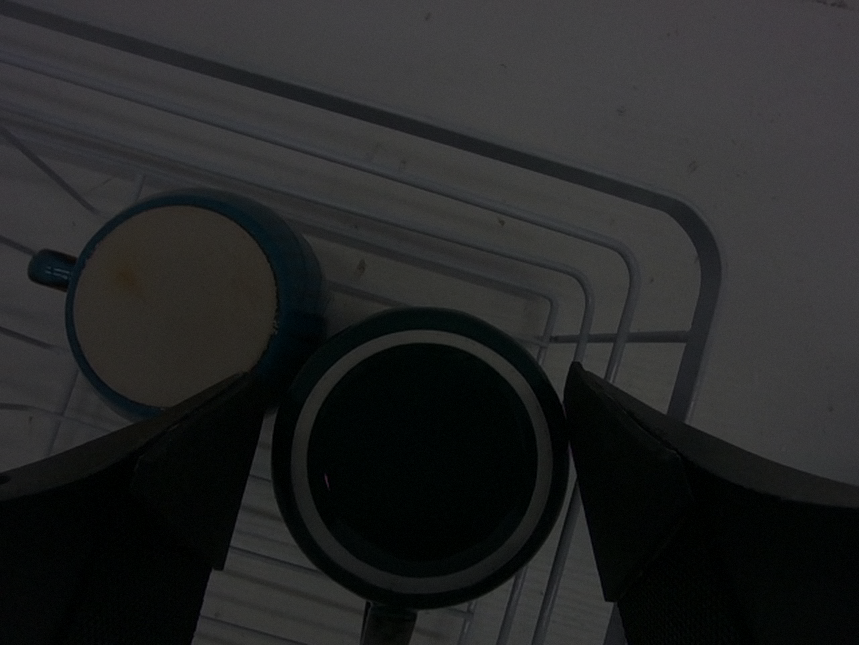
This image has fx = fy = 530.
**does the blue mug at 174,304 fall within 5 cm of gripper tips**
No.

